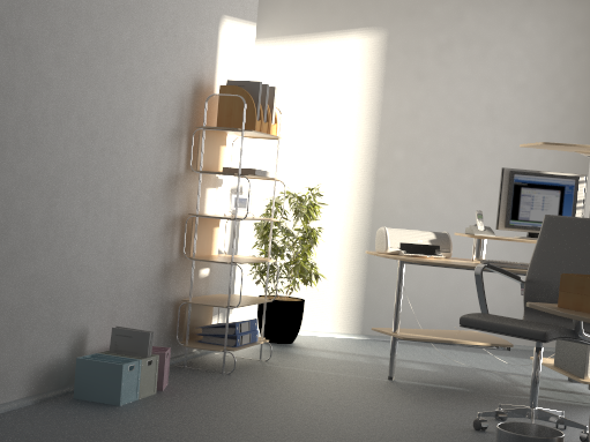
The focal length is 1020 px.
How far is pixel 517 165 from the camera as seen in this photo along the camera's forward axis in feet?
25.8

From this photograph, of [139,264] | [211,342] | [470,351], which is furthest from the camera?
[470,351]

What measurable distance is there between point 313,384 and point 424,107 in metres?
2.88

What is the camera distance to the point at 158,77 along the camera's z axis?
18.1ft

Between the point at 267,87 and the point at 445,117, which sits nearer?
the point at 267,87

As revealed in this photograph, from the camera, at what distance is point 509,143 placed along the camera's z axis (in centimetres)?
784

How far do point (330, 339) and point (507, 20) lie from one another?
2758 millimetres

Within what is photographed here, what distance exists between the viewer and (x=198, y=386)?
5325 mm

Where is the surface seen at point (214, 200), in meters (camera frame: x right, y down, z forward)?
(-0.50, -0.13, 6.35)

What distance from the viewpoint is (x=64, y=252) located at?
15.6 ft

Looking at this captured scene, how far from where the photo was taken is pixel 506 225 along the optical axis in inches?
244

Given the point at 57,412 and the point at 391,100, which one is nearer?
the point at 57,412

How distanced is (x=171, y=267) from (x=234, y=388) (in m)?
0.89

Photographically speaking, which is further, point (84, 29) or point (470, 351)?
point (470, 351)

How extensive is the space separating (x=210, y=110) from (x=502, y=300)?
299 centimetres

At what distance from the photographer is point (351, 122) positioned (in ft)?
25.2

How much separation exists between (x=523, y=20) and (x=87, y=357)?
4.60 m

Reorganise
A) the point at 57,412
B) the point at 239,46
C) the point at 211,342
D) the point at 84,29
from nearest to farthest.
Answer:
the point at 57,412, the point at 84,29, the point at 211,342, the point at 239,46

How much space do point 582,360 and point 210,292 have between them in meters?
2.28

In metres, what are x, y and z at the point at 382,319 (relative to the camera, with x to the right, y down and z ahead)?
(0.67, 0.75, 7.76)

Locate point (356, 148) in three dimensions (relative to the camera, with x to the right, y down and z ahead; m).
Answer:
(0.46, -0.54, 7.69)

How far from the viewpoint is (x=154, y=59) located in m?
5.45

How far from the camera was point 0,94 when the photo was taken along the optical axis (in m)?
4.21
